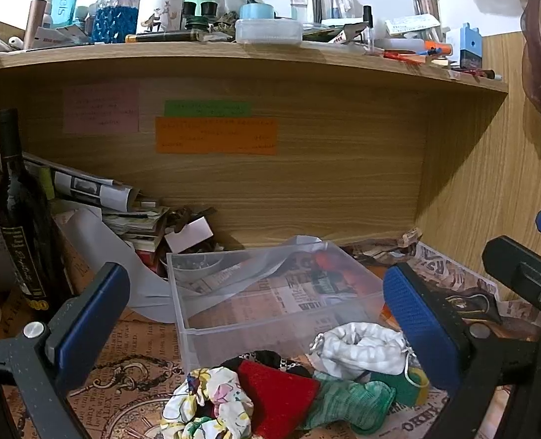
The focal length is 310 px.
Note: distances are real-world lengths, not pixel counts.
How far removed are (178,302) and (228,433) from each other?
147 mm

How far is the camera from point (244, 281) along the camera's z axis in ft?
1.542

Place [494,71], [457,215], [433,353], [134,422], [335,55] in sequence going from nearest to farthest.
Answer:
[433,353], [134,422], [335,55], [494,71], [457,215]

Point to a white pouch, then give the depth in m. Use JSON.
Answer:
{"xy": [361, 349], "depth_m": 0.263}

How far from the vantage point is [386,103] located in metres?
0.513

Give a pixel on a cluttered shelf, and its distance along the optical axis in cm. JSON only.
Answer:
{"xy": [237, 57], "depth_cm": 25.8}

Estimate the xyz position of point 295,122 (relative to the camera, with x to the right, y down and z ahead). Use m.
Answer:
(0.043, -0.162, 0.497)

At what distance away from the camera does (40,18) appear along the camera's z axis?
8.75 inches

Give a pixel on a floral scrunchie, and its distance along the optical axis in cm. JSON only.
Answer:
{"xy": [207, 409], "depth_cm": 21.7}

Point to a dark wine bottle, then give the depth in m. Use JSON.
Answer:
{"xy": [24, 215], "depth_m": 0.255}

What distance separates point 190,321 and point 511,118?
1.743 ft

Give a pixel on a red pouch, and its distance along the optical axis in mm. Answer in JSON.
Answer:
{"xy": [276, 399], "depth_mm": 224}

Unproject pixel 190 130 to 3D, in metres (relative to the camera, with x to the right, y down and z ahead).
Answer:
(-0.129, -0.142, 0.468)

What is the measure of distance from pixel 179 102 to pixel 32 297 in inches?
14.19

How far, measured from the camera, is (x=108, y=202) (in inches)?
14.18

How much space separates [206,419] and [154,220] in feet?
0.917

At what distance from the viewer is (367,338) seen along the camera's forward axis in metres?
0.279

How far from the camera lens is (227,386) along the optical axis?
0.220 m

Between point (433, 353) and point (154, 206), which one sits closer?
point (433, 353)

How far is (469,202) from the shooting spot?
442mm

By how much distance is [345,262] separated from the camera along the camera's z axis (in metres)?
0.436

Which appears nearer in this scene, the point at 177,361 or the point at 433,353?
the point at 433,353

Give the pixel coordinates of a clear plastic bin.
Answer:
(257, 304)
